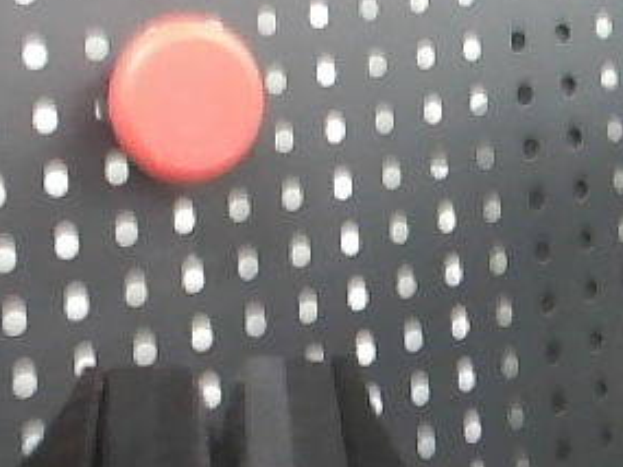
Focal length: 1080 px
Prompt: Do you have the black pegboard in sight? Yes or no?
Response: Yes.

Prompt: For this image, determine the depth of the spot at (197, 302). I need it in centimetres.
Response: Approximately 28.1 centimetres.

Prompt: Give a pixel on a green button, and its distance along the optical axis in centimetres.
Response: No green button in view, so I can't say.

Prompt: Not the pixel distance, the real one: how far is the spot at (79, 129) from the spot at (370, 166)? I need it in centimetres.
Response: Approximately 8.4 centimetres.

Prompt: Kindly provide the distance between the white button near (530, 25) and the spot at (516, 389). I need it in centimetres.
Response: I can't see the white button here.

